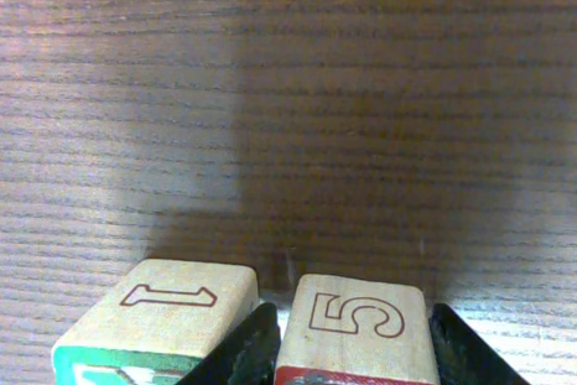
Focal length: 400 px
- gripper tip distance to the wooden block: 1.3 cm
